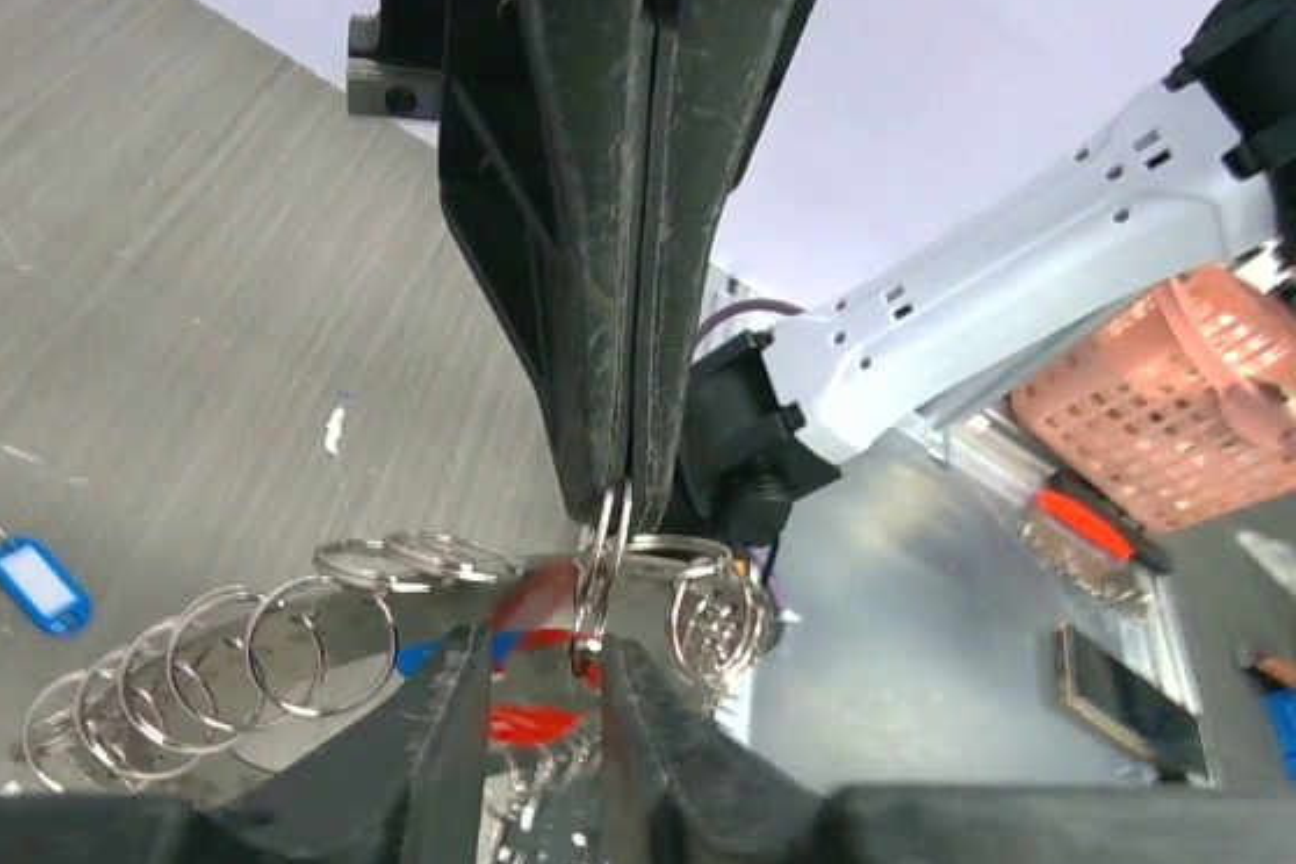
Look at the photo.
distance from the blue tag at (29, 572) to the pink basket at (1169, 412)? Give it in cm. Somewhere around 89.1cm.
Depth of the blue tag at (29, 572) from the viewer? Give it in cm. About 37.6cm.
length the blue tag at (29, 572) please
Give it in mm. 50mm end to end.
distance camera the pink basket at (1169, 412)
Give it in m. Its depth is about 0.806m.
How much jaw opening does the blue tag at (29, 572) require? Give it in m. The blue tag at (29, 572): about 0.023m.
